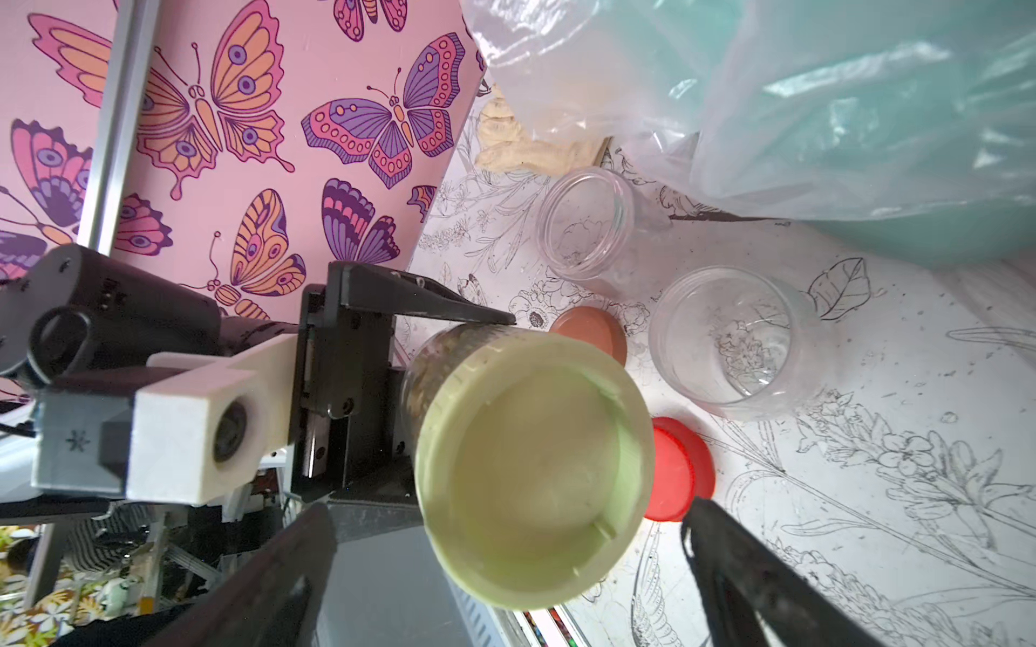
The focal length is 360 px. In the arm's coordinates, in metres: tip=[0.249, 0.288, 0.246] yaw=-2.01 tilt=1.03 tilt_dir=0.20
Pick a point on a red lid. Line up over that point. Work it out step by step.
Red lid: at (685, 473)
Going straight down, the gripper lands at: (614, 501)
Gap right in the image ~ -0.032 m (as if seen from straight overhead; perspective puts the point's pixel right of the landing spot)
Gap up in the image ~ -0.002 m
Image right, in the arm's axes = (cos(yaw), sin(yaw)) = (cos(-2.01), sin(-2.01)) = (-0.425, -0.905)
Image up, in the arm's axes = (-sin(yaw), cos(yaw)) = (0.905, -0.425)
Move = gap right * image right + gap up * image up = -0.032 * (-0.425, -0.905) + (-0.002) * (0.905, -0.425) = (0.012, 0.030) m
Goal = tip + move = (0.249, 0.288) + (0.012, 0.030) = (0.261, 0.318) m
Distance to move = sqrt(0.012**2 + 0.030**2) = 0.032 m
Lined up to begin with (within 0.02 m)? 0.032 >= 0.02, so no
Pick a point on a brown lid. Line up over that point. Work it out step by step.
Brown lid: at (588, 324)
Going straight down, the gripper lands at: (614, 501)
Gap right in the image ~ -0.113 m
Gap up in the image ~ 0.117 m
Image right, in the arm's axes = (cos(yaw), sin(yaw)) = (cos(-2.01), sin(-2.01)) = (-0.425, -0.905)
Image up, in the arm's axes = (-sin(yaw), cos(yaw)) = (0.905, -0.425)
Move = gap right * image right + gap up * image up = -0.113 * (-0.425, -0.905) + 0.117 * (0.905, -0.425) = (0.154, 0.053) m
Goal = tip + move = (0.249, 0.288) + (0.154, 0.053) = (0.403, 0.341) m
Distance to move = sqrt(0.154**2 + 0.053**2) = 0.163 m
Lined up to begin with (within 0.02 m)? 0.163 >= 0.02, so no
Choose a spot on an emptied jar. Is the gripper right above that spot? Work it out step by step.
Emptied jar: at (602, 234)
Going straight down, the gripper lands at: (614, 501)
Gap right in the image ~ -0.043 m
Gap up in the image ~ 0.149 m
Image right, in the arm's axes = (cos(yaw), sin(yaw)) = (cos(-2.01), sin(-2.01)) = (-0.425, -0.905)
Image up, in the arm's axes = (-sin(yaw), cos(yaw)) = (0.905, -0.425)
Move = gap right * image right + gap up * image up = -0.043 * (-0.425, -0.905) + 0.149 * (0.905, -0.425) = (0.153, -0.024) m
Goal = tip + move = (0.249, 0.288) + (0.153, -0.024) = (0.402, 0.264) m
Distance to move = sqrt(0.153**2 + (-0.024)**2) = 0.155 m
Lined up (within 0.02 m)? 0.155 >= 0.02, so no
